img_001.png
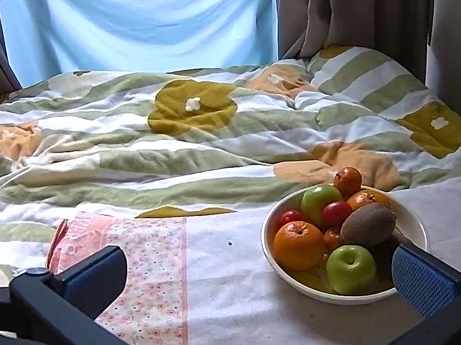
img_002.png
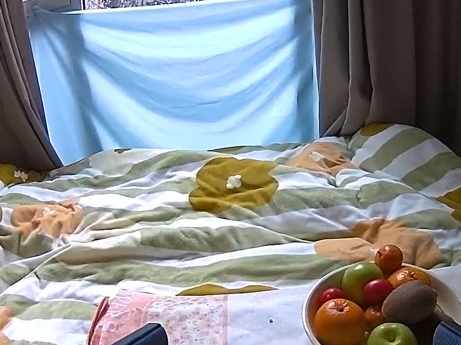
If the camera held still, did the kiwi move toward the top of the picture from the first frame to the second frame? No
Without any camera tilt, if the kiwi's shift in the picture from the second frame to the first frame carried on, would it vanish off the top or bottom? Top
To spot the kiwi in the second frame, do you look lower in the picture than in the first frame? Yes
